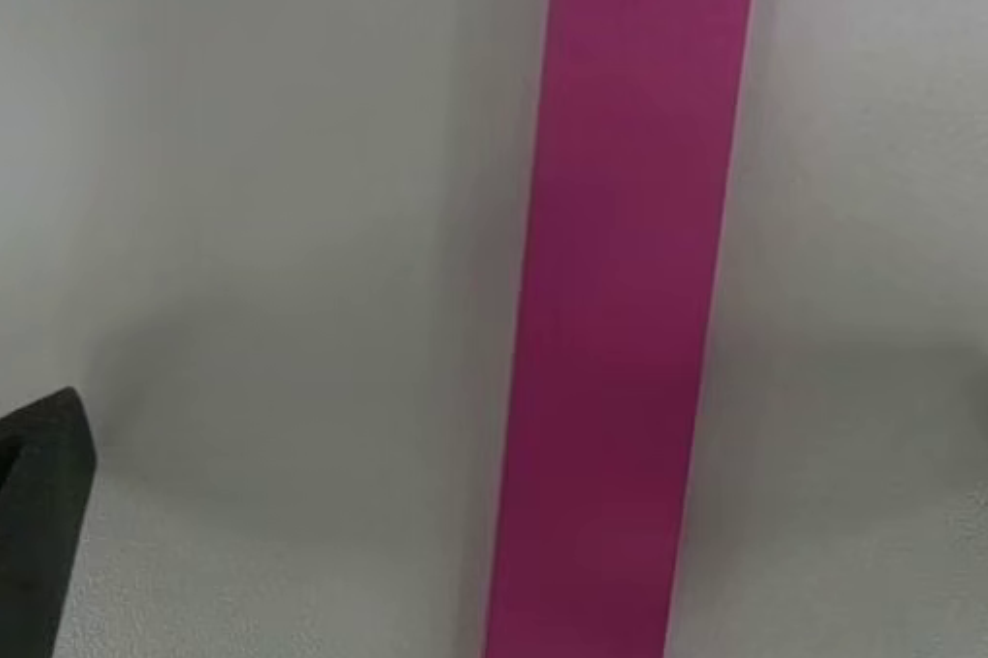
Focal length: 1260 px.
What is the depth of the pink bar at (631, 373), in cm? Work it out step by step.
Physical span ≈ 1.7 cm
Endpoints: (516, 359), (699, 382)
Apparent span = √((699 − 516)² + (382 − 359)²) = 184 px
Distance = focal length × physical span / apparent span = 1260 × 1.7 / 184 = 11.6 cm
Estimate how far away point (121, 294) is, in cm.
12.6
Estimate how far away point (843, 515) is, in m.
0.13
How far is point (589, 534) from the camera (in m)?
0.12
